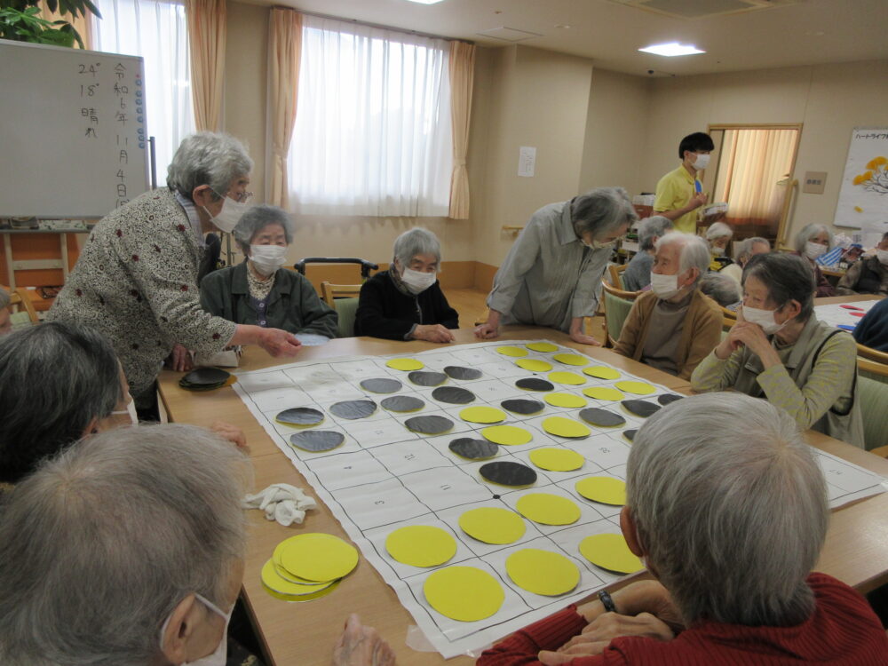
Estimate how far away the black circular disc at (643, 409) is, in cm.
171.3
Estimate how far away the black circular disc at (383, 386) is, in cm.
176.8
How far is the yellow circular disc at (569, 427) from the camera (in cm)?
154.6
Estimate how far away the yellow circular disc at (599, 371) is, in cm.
204.6
